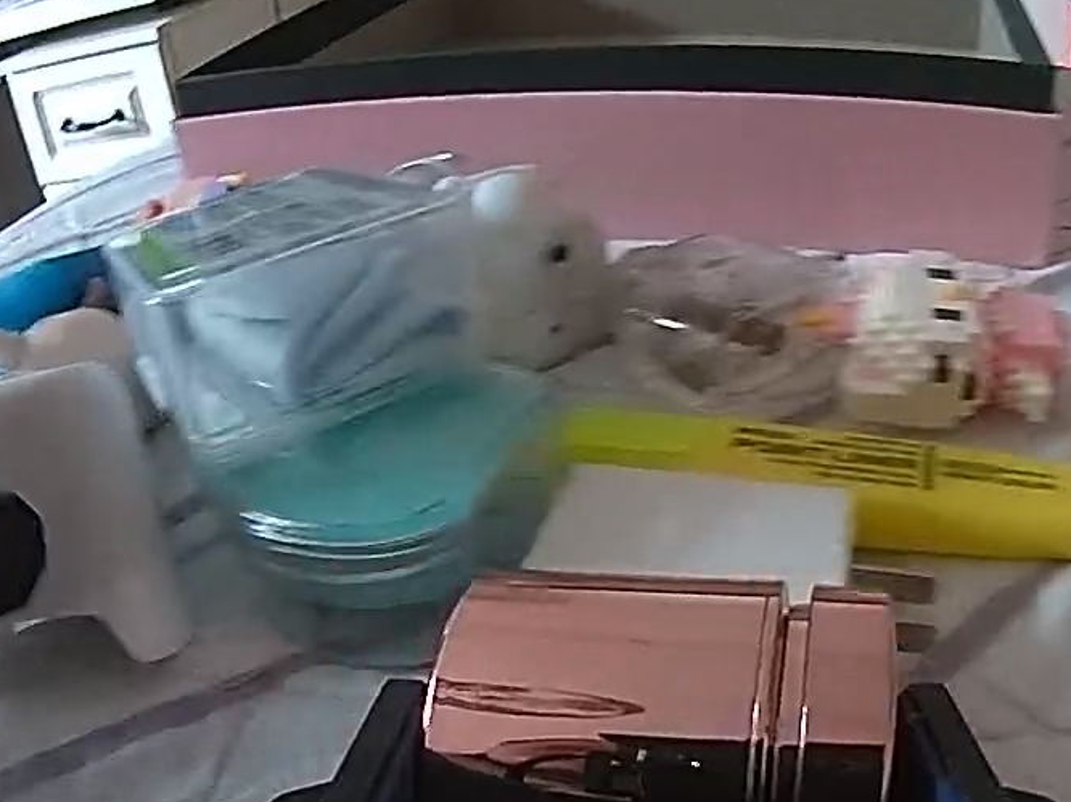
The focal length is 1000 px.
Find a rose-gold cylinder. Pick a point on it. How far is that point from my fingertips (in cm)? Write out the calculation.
Where the fingertips would meet: pixel (665, 734), depth ≈ 12.9 cm
Rose-gold cylinder: pixel (690, 740), depth ≈ 10.1 cm
Ahead = object depth - fingertip depth = 10.1 - 12.9 = -2.8 cm
Right of the fingertips ≈ 0.2 cm
Down from the fingertips ≈ -0.7 cm
Total distance = √(ahead² + right² + down²) = √((-2.8)² + 0.2² + (-0.7)²) = 2.9 cm
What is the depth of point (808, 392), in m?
0.21
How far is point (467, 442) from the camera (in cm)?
16.3
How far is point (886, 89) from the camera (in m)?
0.24
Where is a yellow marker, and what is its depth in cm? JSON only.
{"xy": [922, 500], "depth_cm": 17.0}
